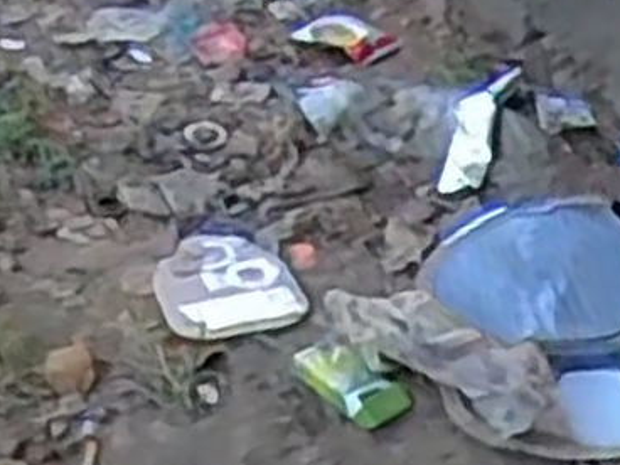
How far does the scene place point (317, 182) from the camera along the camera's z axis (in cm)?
160.5

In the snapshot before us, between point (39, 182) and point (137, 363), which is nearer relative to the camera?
point (137, 363)

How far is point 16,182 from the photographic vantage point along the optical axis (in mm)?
1554

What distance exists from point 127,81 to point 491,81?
48.4 centimetres

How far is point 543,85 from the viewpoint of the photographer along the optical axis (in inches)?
72.19

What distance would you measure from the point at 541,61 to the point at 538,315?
0.587 meters

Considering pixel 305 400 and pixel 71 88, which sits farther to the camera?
pixel 71 88

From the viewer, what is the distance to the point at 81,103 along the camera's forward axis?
1.735 m

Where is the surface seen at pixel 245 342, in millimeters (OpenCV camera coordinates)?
(-65, 111, 1336)

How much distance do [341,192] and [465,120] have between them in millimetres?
230

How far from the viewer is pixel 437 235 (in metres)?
1.532

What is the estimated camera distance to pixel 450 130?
1720 mm

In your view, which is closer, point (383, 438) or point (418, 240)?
point (383, 438)

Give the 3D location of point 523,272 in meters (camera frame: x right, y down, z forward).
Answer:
(0.223, 0.042, 1.412)

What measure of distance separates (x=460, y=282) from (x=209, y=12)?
0.719 metres

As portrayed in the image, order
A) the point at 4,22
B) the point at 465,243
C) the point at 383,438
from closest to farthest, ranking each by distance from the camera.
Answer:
1. the point at 383,438
2. the point at 465,243
3. the point at 4,22

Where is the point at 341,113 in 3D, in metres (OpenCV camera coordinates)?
(0.039, -0.152, 1.720)

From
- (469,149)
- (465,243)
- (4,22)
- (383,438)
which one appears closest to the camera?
(383,438)

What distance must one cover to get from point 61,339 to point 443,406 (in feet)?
1.275

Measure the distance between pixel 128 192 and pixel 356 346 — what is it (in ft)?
1.251

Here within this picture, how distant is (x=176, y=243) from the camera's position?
1.499 metres

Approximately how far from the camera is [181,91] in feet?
5.753

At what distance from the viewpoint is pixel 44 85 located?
68.82 inches
